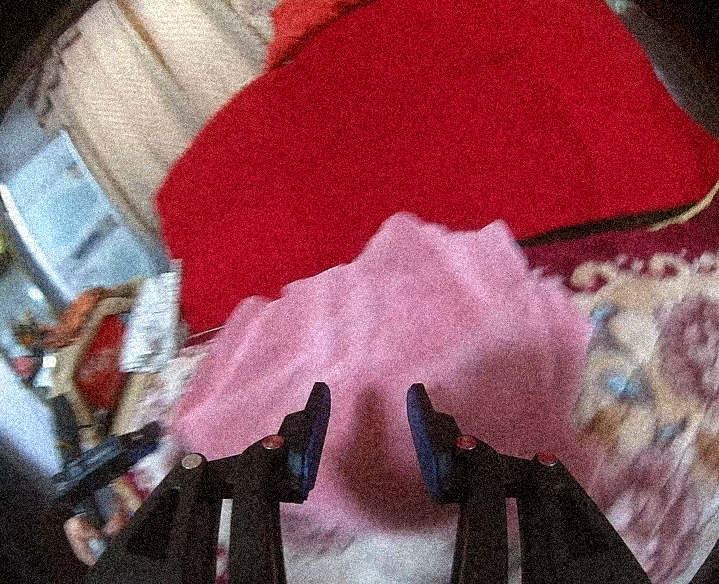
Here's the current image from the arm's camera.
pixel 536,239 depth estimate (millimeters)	285
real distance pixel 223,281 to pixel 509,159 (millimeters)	623
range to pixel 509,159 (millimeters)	283
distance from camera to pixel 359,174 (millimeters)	394
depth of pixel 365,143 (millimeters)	374
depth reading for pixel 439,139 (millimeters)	322
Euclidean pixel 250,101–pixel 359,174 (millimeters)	367
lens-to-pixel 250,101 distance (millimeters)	443
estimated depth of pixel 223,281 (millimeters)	592
